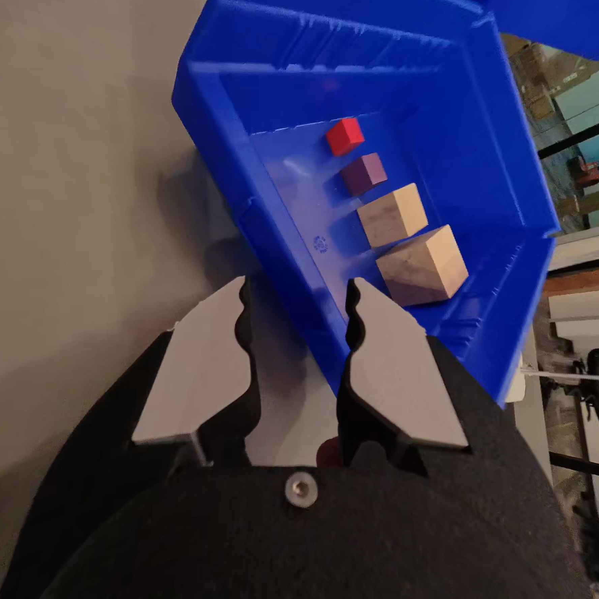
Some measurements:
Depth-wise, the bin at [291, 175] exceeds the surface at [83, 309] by 8.3 cm.
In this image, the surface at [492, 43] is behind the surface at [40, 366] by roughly 13.0 cm.
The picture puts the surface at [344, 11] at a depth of 14.4 cm.
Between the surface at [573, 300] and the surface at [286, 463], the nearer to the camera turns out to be the surface at [286, 463].
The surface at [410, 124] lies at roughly 31.0 cm from the camera.
